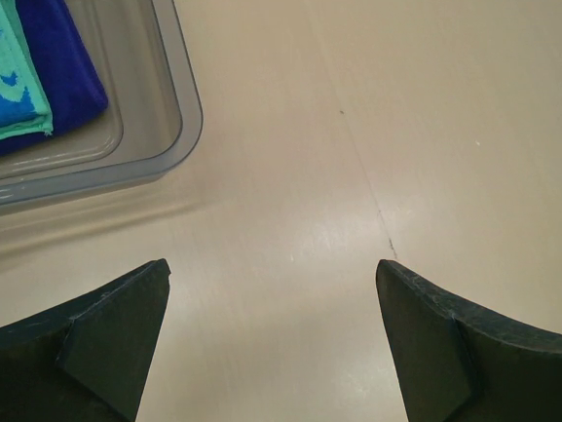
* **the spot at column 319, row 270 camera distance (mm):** 336
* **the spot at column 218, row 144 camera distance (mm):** 352
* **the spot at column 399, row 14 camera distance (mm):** 437
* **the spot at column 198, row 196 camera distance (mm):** 335
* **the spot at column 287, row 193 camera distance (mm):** 351
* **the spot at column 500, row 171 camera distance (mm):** 402
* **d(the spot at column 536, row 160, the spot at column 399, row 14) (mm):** 224
